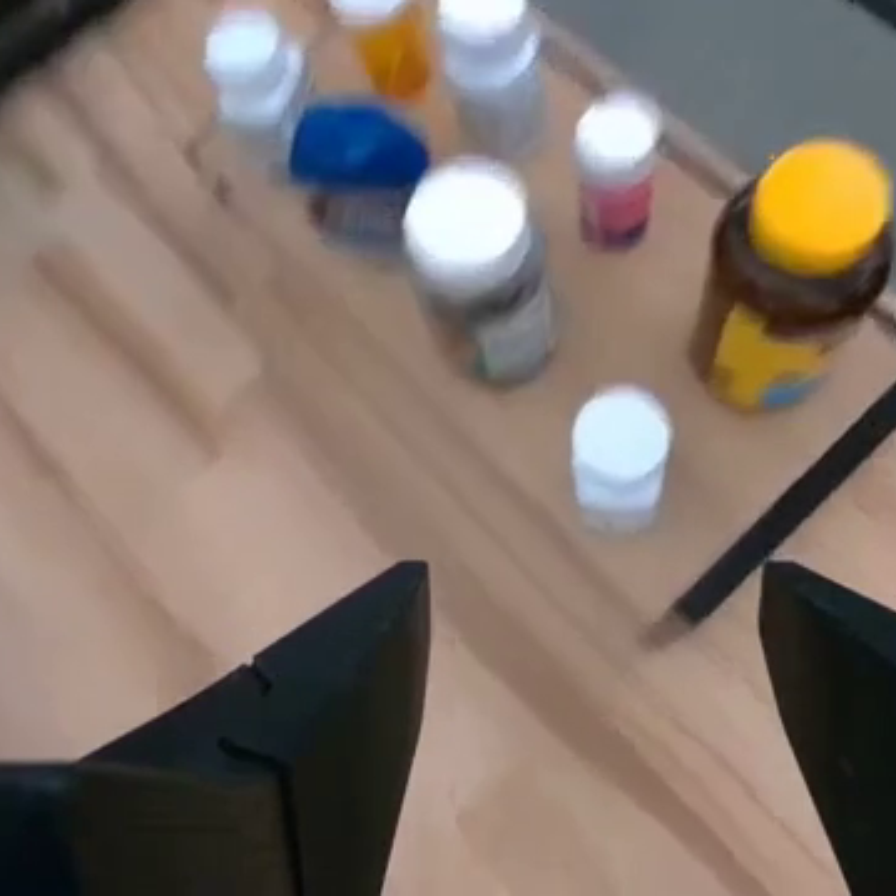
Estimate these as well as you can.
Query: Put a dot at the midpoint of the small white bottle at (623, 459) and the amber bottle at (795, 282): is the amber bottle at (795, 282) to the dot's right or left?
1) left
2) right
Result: 2
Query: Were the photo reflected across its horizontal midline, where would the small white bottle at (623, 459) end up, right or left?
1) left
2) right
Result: 2
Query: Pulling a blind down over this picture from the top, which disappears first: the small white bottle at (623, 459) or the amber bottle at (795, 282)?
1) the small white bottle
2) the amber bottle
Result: 2
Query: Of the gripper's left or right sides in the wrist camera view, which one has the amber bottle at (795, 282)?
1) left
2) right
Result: 2
